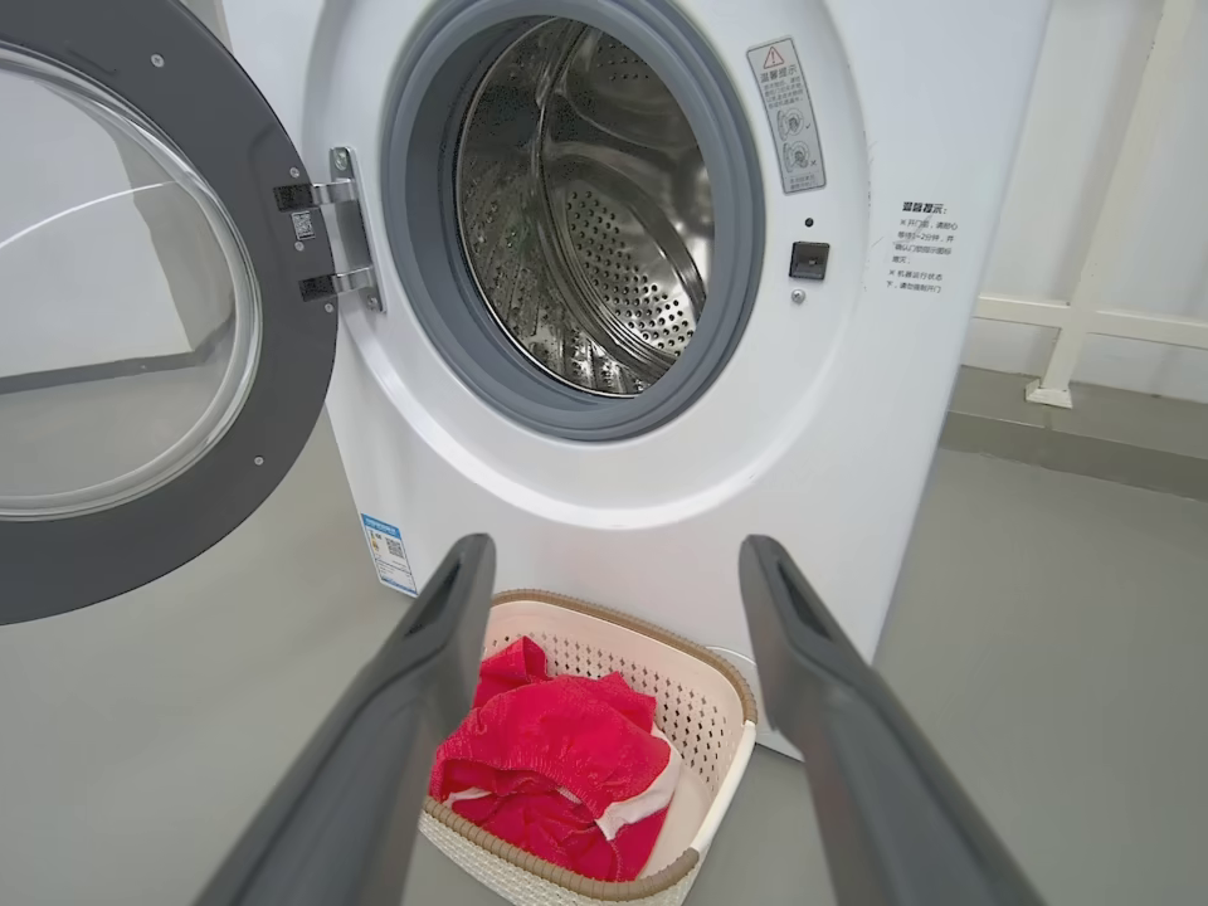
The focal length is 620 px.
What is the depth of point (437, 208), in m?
0.574
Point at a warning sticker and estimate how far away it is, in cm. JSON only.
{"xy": [785, 112], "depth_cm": 35.8}
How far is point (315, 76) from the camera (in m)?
0.495
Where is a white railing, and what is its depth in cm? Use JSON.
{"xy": [1178, 327], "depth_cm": 101.6}
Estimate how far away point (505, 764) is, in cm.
49.3
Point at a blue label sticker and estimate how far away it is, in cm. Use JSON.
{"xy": [386, 553], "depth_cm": 79.2}
